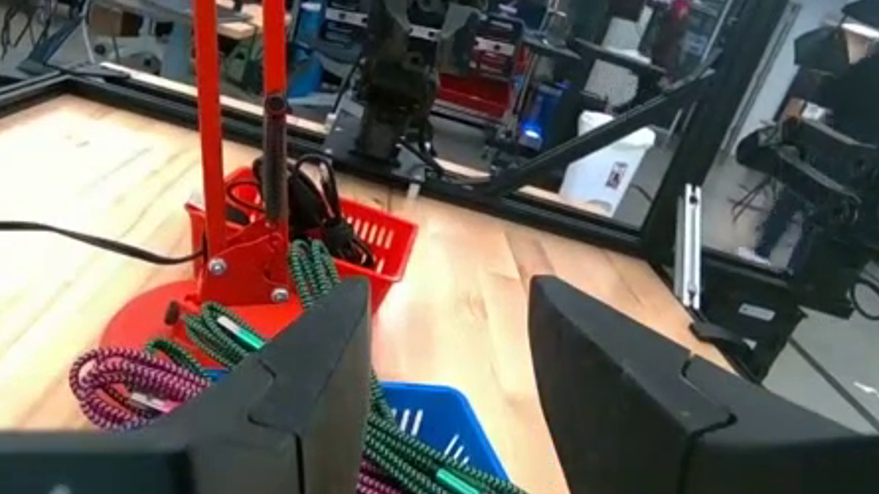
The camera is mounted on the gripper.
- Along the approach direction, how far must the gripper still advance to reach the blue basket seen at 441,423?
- 15.1 centimeters
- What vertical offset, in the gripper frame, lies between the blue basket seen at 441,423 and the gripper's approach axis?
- 14.8 centimeters down
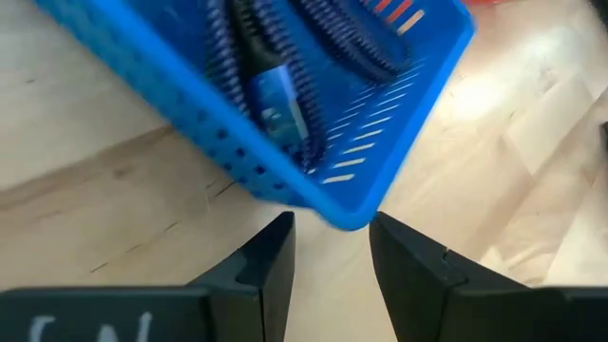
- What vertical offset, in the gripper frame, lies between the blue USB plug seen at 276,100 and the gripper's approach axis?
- 4.4 centimeters up
